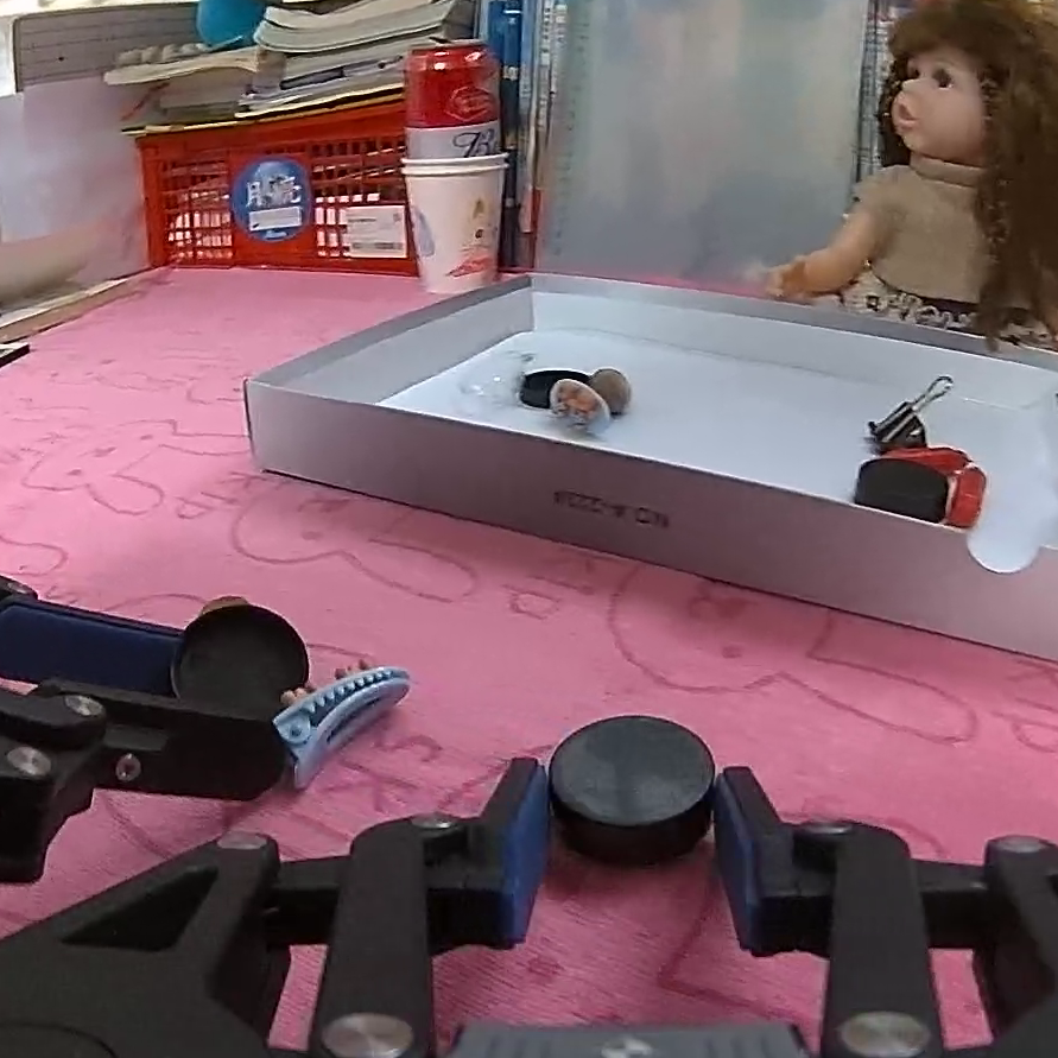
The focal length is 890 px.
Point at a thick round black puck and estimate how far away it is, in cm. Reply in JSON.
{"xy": [632, 789], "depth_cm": 15.4}
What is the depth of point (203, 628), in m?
0.193
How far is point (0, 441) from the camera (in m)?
0.359
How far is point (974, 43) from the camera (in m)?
0.383
